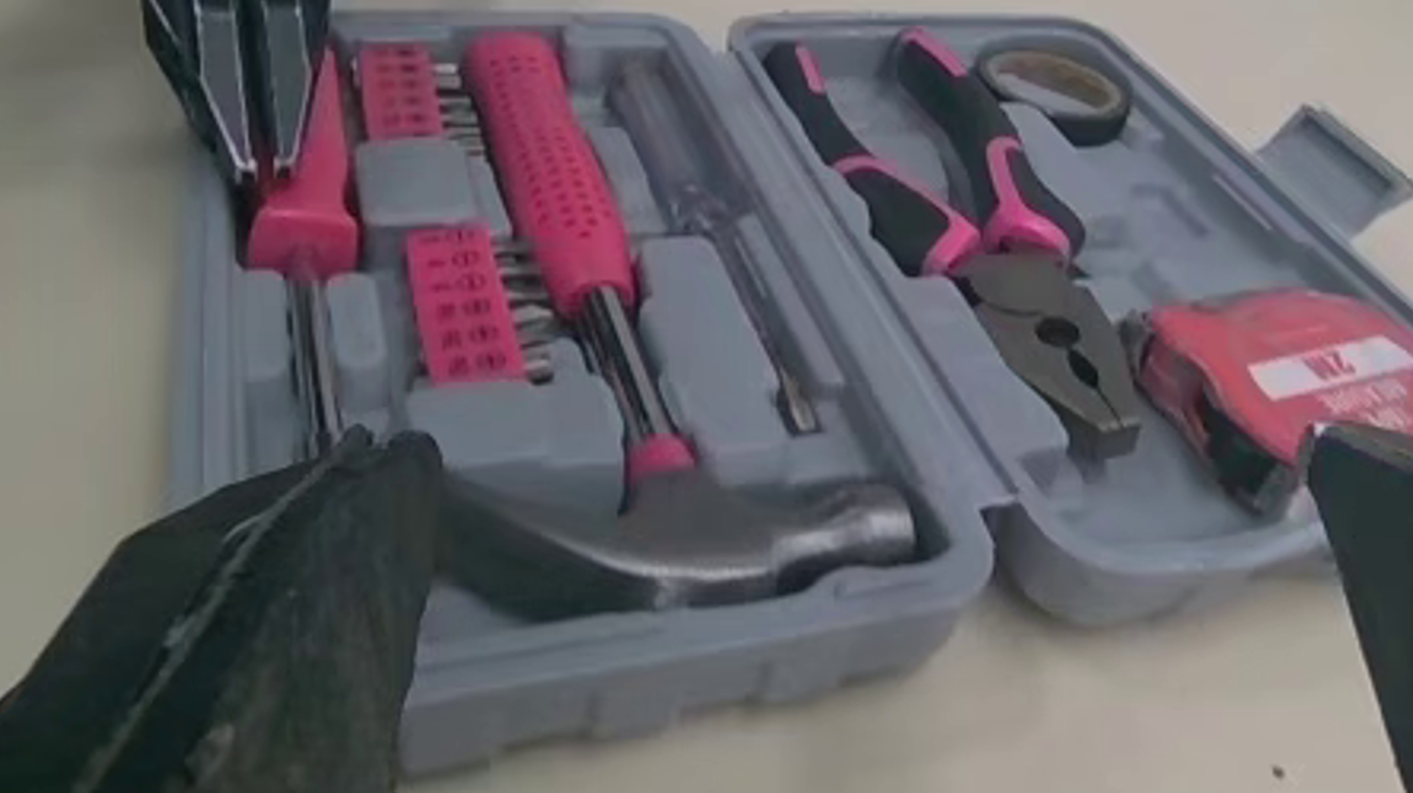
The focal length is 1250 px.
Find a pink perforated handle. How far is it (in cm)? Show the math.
Position in the image: (552, 173)
Edges: (504, 190), (597, 156)
Size in the image = sqrt((597 - 504)**2 + (190 - 156)**2) = 99 px
Real size ~ 2.1 cm
Distance = focal length * real size / size in the image = 1250 * 2.1 / 99 = 26.5 cm
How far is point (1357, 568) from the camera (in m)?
0.09
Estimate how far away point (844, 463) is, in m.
0.22
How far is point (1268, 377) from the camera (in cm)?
24.0
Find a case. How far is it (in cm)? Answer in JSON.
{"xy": [1109, 539], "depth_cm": 21.9}
